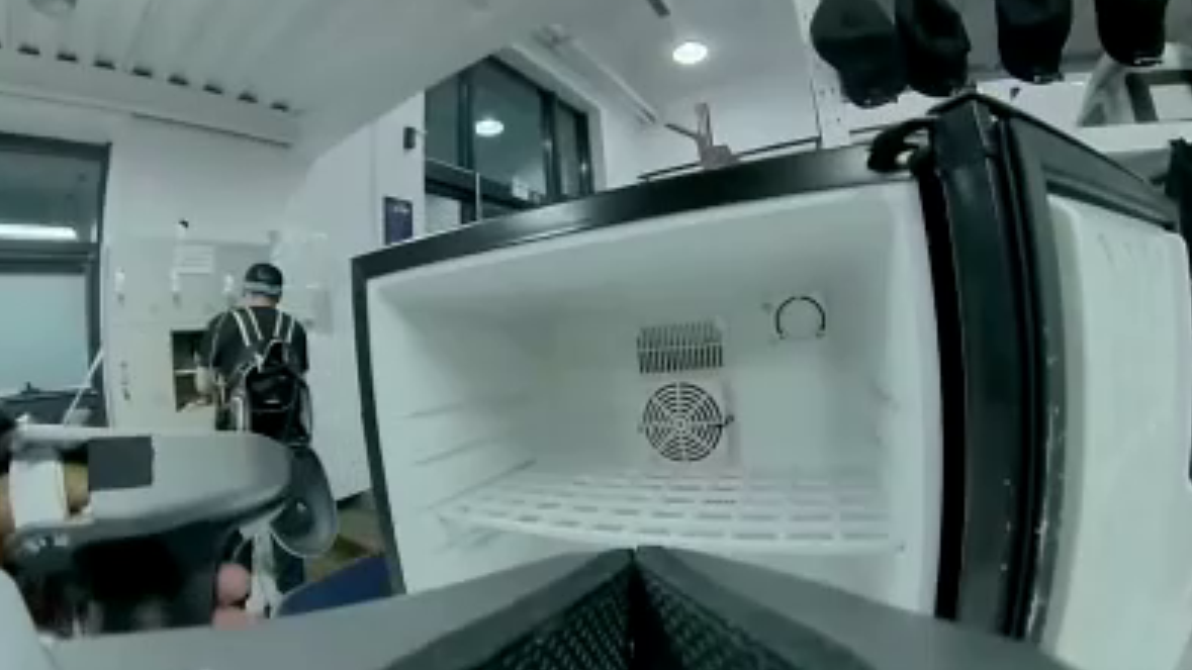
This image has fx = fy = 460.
narrower than 0.04 metres, the round fan grille seen at (686, 422)? Answer: No
Say the depth of the round fan grille seen at (686, 422). In m, please. Answer: 0.500
